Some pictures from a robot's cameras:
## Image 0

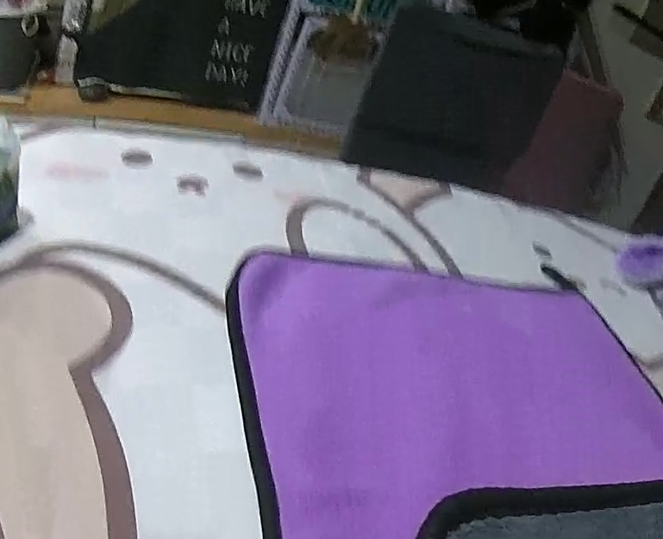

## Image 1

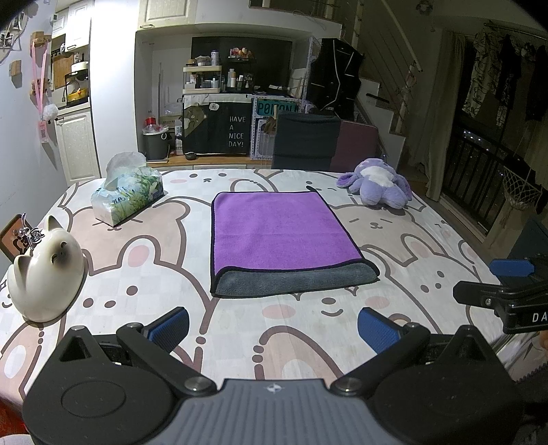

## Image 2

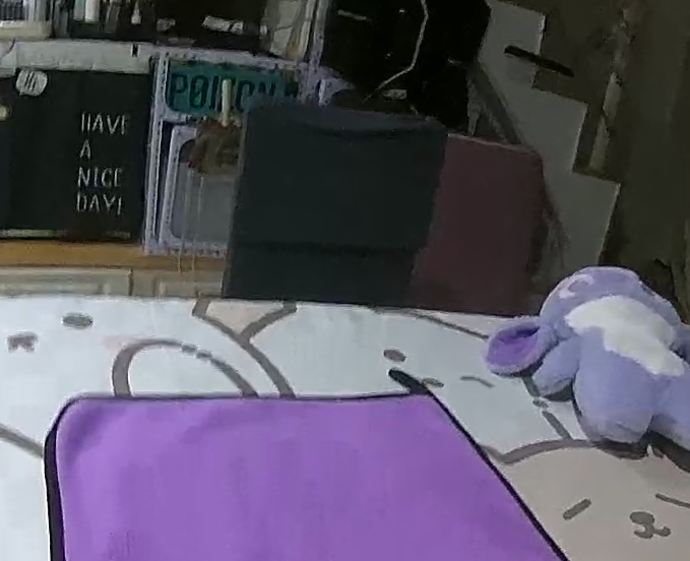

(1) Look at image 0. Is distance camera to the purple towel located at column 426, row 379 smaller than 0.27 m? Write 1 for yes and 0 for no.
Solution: 0
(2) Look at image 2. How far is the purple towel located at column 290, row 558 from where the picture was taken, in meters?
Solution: 0.4 m
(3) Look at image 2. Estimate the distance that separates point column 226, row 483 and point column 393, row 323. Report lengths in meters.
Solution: 0.3 m
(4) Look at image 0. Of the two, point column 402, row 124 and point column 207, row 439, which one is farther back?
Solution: point column 402, row 124
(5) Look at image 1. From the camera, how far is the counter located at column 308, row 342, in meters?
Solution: 0.3 m
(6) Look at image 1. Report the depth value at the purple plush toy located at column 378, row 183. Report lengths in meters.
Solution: 0.7 m
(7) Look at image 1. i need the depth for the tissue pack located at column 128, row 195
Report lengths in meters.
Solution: 0.5 m
